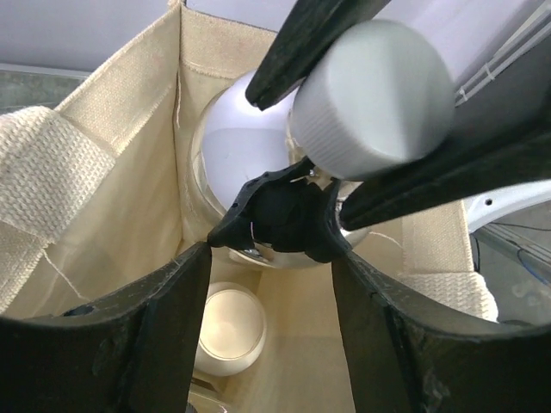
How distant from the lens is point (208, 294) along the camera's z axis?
243 mm

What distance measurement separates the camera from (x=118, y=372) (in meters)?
0.067

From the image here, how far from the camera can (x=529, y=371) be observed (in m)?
0.036

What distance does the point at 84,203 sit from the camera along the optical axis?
0.386 ft

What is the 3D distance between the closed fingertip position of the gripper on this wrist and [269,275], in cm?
21.6

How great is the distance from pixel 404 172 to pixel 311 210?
0.035 meters

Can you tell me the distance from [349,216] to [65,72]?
50.7cm

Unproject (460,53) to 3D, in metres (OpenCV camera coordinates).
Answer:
(0.309, -0.258, 0.555)

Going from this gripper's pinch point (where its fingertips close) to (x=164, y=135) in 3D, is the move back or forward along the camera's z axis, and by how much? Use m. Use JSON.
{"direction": "forward", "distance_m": 0.022}

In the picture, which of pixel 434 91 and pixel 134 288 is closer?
pixel 434 91

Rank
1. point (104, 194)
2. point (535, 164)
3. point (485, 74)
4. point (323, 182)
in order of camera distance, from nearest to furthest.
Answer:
point (535, 164)
point (323, 182)
point (104, 194)
point (485, 74)

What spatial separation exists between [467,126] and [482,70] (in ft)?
2.205

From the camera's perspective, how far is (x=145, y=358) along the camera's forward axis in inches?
3.15

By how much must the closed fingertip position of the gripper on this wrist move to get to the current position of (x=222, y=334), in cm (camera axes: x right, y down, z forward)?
(-3.6, 6.6, 7.7)

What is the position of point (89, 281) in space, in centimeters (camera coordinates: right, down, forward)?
(-7.9, 3.1, 14.2)

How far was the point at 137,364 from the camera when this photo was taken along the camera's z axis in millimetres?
76

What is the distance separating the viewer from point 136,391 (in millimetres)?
76

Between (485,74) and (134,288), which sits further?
(485,74)

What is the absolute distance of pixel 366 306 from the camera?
3.55 inches

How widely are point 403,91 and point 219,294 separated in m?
0.206

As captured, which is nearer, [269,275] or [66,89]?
[269,275]

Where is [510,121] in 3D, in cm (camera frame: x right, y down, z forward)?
(3.6, -1.3, 5.0)

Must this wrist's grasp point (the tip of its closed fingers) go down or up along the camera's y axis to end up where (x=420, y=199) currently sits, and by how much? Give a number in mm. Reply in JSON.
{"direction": "up", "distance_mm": 21}

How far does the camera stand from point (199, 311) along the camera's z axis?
0.427ft

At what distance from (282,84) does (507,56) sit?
0.661 metres

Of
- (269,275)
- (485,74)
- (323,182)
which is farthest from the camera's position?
(485,74)

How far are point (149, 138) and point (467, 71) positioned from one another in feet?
2.114
